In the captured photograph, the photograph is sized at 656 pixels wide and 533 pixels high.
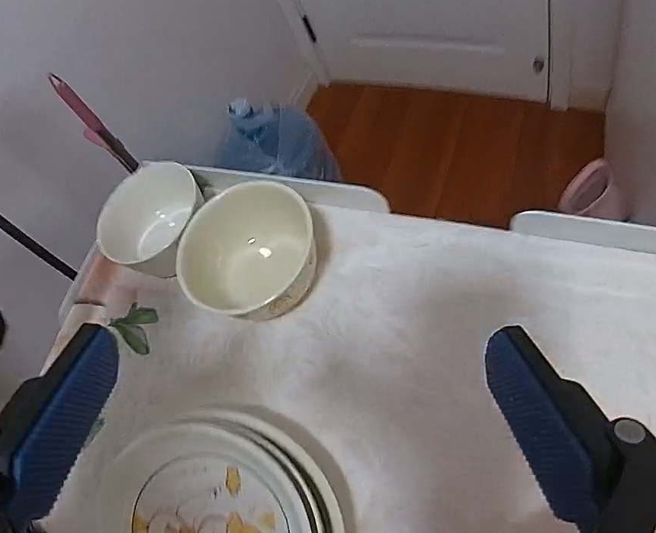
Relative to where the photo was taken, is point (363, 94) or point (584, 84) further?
point (363, 94)

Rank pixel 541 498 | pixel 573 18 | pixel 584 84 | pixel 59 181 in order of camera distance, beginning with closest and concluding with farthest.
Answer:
pixel 541 498
pixel 59 181
pixel 573 18
pixel 584 84

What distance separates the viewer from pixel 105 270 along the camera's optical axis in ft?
1.380

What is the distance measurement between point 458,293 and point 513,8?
102.2cm

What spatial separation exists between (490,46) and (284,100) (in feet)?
2.126

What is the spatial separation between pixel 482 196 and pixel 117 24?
968 mm

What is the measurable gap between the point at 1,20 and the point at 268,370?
29.86 inches

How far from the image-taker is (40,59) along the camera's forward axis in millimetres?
681

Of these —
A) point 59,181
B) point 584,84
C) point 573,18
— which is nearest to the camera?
point 59,181

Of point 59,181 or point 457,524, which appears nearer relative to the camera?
point 457,524

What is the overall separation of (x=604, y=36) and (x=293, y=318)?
44.32 inches

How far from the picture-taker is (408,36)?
1.224m

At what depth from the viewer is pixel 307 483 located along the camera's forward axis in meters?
0.282

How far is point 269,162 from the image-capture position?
3.068 ft

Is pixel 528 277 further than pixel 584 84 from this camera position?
No

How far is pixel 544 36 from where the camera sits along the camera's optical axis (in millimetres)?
1033

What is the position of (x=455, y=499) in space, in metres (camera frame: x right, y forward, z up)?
(0.084, 0.271, -0.154)

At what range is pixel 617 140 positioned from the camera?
929 mm

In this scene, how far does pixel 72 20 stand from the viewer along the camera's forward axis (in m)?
0.711

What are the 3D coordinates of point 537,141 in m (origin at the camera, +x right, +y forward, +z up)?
(0.592, 1.184, 0.331)

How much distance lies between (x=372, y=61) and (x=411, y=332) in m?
1.244

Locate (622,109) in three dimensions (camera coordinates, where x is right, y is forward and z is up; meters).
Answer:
(0.704, 0.900, 0.340)

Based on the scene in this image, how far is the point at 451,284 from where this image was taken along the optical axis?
1.094 ft
